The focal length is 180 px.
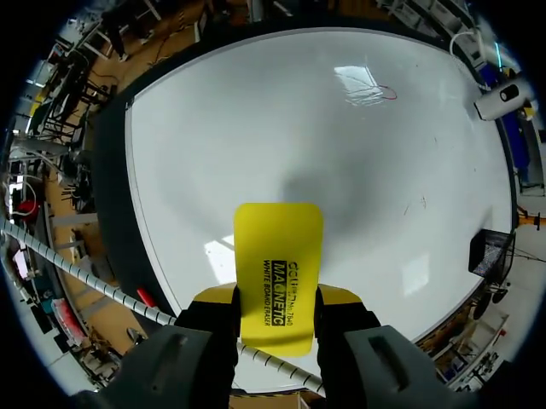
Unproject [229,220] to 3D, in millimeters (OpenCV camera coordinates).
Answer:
(-54, 13, 193)

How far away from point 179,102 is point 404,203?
327 mm

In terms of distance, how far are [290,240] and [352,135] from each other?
0.160 meters

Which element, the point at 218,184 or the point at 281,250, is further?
the point at 218,184

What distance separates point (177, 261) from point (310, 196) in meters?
0.183

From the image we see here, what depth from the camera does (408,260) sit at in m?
0.188

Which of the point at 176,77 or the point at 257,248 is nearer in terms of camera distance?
the point at 257,248

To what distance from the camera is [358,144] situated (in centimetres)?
18.5

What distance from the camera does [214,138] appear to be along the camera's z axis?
190 mm

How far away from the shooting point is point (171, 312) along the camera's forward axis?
20.4cm

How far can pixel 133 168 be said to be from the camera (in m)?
0.196

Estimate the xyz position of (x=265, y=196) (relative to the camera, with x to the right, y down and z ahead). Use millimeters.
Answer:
(-13, -13, 191)

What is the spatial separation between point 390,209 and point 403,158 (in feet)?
0.232

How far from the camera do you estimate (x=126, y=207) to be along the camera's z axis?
0.653 ft

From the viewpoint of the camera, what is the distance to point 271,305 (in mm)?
89

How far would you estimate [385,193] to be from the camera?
18.6cm

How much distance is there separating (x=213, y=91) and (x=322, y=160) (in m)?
0.166

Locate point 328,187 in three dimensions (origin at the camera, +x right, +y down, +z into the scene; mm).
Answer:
(55, -22, 188)

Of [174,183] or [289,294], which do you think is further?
[174,183]

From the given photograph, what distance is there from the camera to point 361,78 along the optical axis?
18.0 cm

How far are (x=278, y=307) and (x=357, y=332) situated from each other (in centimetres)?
4.8
